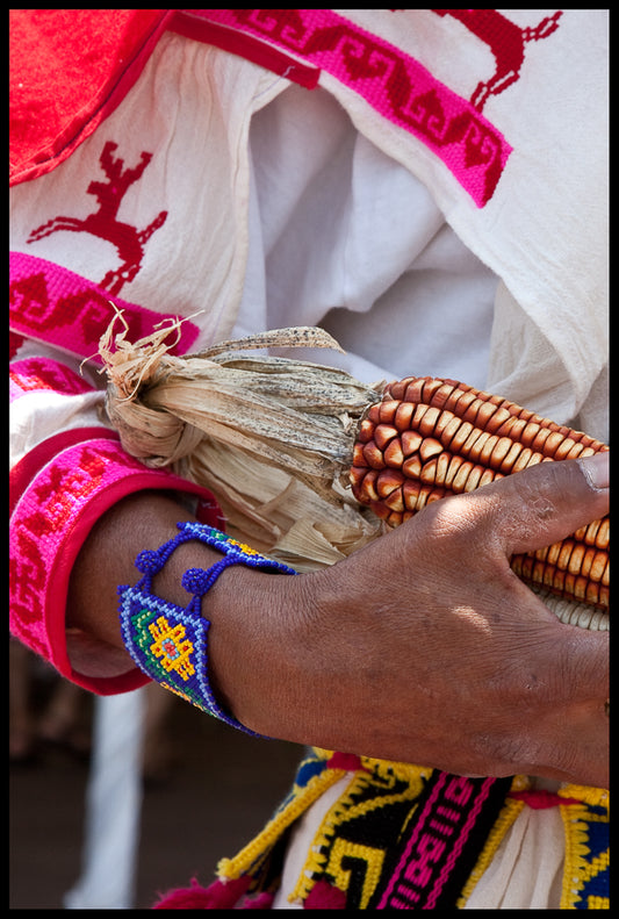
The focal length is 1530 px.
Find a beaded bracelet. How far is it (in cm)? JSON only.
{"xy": [177, 625], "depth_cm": 48.3}
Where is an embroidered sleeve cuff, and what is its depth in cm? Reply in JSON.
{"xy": [63, 532], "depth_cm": 50.4}
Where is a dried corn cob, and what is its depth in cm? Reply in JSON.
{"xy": [469, 458], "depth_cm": 46.8}
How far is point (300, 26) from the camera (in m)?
0.532
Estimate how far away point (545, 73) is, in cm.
51.1
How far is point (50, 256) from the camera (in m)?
0.535
